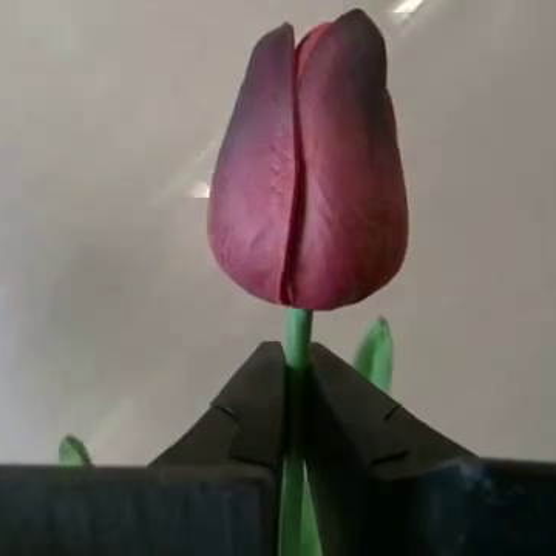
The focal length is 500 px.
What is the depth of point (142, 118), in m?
0.184
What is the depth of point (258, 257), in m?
0.080
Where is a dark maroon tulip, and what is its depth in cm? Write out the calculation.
Position in the image: (308, 192)
Endpoints: (213, 177), (398, 151)
Span in pixels = √((398 - 213)² + (177 - 151)²) = 187 px
Actual span ≈ 3.1 cm
Distance = focal length × actual span / span in pixels = 500 × 3.1 / 187 = 8.3 cm
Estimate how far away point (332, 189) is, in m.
0.076
